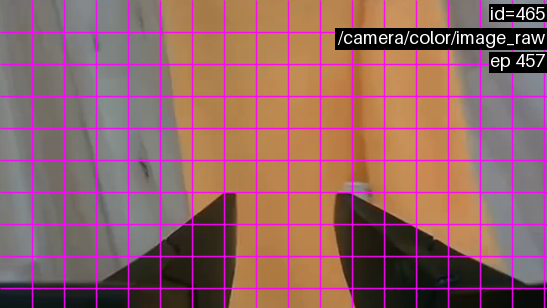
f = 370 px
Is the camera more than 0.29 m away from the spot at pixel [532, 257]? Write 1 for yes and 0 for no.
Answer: 0
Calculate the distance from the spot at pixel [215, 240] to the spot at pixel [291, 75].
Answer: 0.15 m
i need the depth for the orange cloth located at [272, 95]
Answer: 0.21 m
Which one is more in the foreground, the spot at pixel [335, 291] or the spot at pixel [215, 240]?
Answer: the spot at pixel [215, 240]
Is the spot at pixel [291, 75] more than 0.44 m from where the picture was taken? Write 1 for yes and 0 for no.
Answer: 0
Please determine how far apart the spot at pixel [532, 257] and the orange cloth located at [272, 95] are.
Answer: 0.16 m
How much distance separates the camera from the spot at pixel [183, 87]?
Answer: 0.20 m
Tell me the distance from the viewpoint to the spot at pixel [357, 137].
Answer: 0.21 m
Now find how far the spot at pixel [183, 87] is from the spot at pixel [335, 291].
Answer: 0.13 m
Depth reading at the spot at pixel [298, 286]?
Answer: 0.19 m
